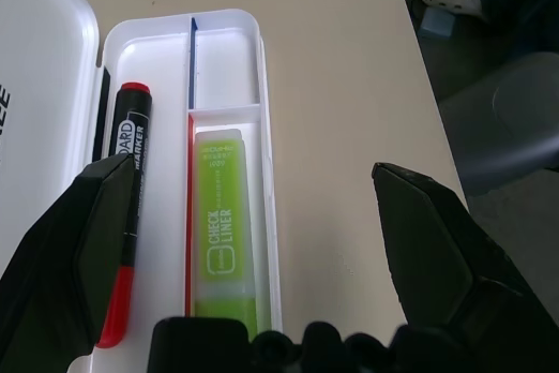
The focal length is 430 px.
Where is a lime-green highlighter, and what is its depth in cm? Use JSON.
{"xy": [223, 254], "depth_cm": 17.6}
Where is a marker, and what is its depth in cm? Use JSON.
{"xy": [133, 99], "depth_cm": 21.2}
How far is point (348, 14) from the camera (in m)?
0.244
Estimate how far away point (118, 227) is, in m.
0.108
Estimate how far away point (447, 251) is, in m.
0.088
